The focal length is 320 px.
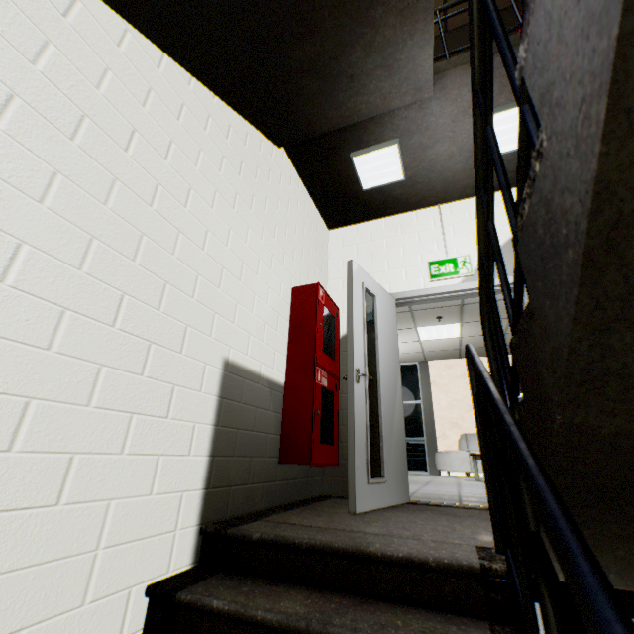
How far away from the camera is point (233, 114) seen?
98.7 inches

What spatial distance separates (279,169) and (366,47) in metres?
1.38

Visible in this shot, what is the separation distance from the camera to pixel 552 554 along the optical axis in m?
0.98

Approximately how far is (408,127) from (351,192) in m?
0.98

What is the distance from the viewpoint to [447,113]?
2.98m

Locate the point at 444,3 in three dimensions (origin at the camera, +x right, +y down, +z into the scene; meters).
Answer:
(1.99, -4.90, 4.96)

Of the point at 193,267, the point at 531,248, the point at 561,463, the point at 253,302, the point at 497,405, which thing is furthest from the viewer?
the point at 253,302

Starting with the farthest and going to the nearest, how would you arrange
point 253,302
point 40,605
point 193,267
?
1. point 253,302
2. point 193,267
3. point 40,605

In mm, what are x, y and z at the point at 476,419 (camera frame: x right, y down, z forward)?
(804, 515, 1593)

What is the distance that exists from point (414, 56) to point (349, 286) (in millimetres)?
1741

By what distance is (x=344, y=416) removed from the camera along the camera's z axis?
3.46 m

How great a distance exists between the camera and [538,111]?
0.53 m

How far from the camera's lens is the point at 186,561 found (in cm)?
158

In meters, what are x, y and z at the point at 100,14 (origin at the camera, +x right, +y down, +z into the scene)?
(-1.02, -1.43, 1.50)

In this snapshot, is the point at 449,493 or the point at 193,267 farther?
the point at 449,493

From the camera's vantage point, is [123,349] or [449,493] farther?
[449,493]

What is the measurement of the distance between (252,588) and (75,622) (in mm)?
630

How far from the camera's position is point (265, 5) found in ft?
5.46

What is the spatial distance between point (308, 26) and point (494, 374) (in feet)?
7.27

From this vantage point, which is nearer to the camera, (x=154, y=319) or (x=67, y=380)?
(x=67, y=380)

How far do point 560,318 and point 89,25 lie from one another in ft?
7.08

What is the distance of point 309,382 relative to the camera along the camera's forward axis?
2682mm

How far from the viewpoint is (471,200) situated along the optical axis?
12.8 feet
